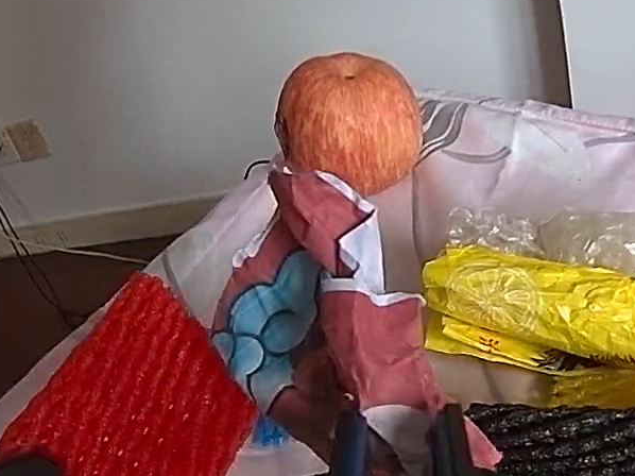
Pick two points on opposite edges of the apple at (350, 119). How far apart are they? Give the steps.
Actual size ≈ 8.0 cm
Endpoints: (279, 97), (422, 143)
Size in the image = √((422 − 279)² + (143 − 97)²) = 150 px
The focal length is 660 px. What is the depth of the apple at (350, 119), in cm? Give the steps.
Distance = focal length × actual size / size in the image = 660 × 8.0 / 150 = 35.2 cm
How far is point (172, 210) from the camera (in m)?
1.243
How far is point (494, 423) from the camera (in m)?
0.188
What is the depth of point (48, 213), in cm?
128.0
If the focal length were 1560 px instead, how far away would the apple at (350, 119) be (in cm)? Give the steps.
Distance = focal length × actual size / size in the image = 1560 × 8.0 / 150 = 83.2 cm
